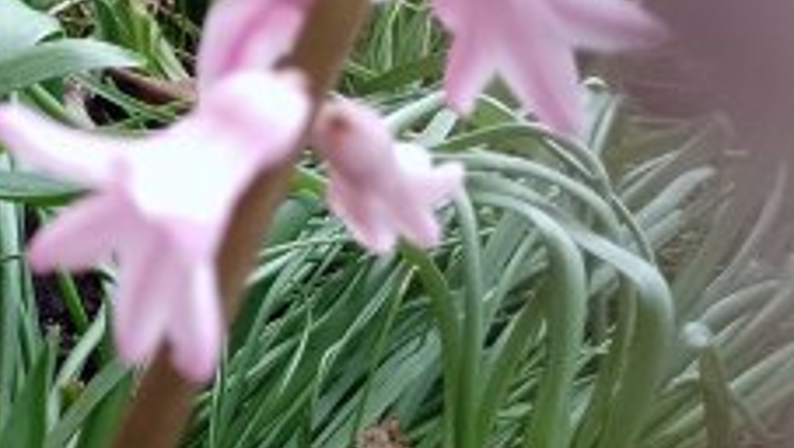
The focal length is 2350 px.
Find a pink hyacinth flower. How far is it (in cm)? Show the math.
Pixel: (159, 204)
Edges: (117, 344), (253, 71)
Span in pixels = √((253 − 117)² + (344 − 71)²) = 305 px
Real span ≈ 3.3 cm
Depth = focal length × real span / span in pixels = 2350 × 3.3 / 305 = 25.4 cm
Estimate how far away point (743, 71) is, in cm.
22.0
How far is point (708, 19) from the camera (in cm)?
22.0
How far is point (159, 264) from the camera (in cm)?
25.6
